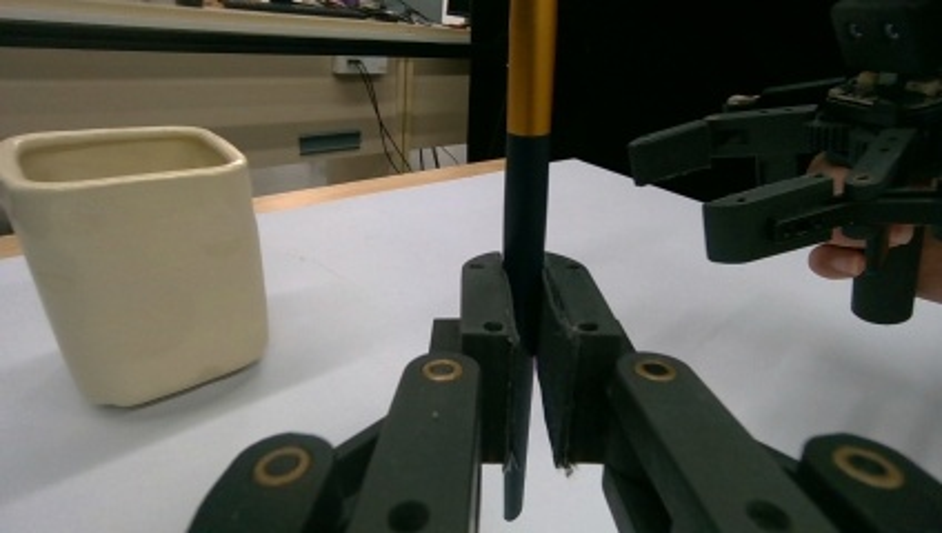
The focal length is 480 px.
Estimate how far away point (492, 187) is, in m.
0.54
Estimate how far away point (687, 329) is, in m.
0.32
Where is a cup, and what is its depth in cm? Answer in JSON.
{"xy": [125, 198], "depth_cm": 17.6}
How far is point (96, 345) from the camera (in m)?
0.19
